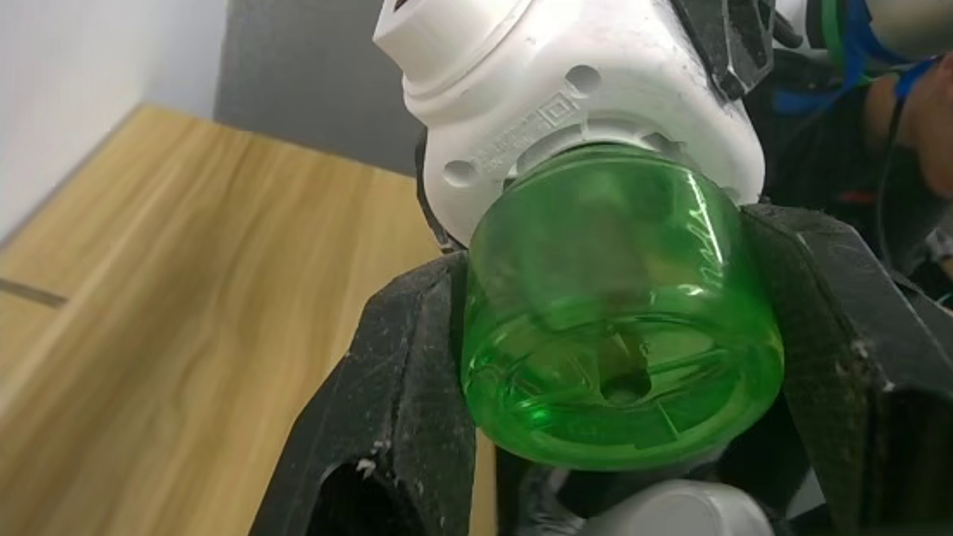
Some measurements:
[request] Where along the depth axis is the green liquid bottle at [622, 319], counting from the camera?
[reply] 8.1cm.
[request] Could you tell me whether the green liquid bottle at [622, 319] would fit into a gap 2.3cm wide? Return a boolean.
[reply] False
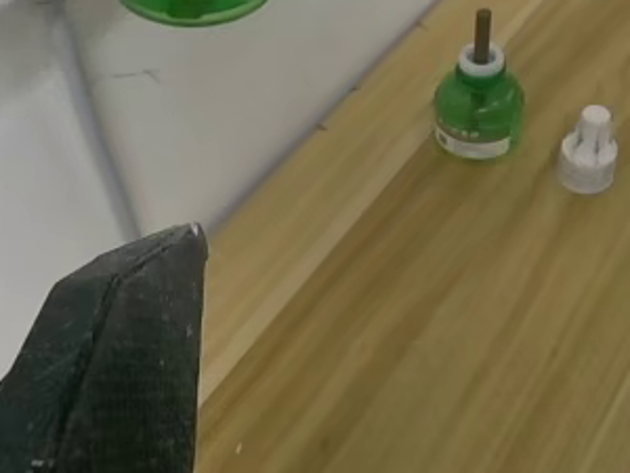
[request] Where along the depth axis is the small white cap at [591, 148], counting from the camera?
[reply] 40.8cm.
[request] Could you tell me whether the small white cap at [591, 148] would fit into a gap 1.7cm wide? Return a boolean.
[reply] False
